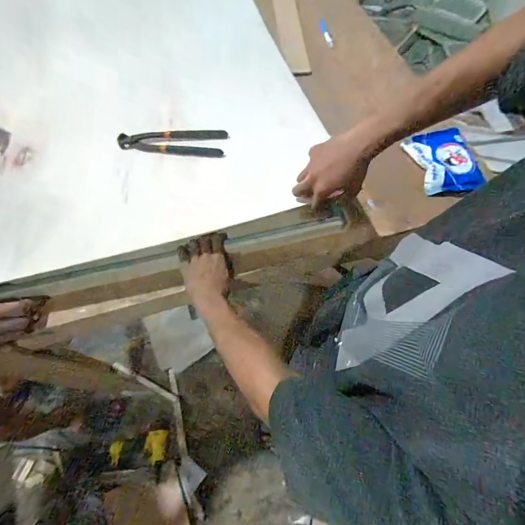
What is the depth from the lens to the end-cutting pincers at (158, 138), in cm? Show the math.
Edge pixels: (117, 138), (228, 138)
True size across the line of sight: about 22.7 cm
Size in pixels = 228 - 117 = 111 px
Focal length: about 330 px
Distance from the camera = focal length * true size / size in pixels = 330 * 22.7 / 111 = 67.5 cm
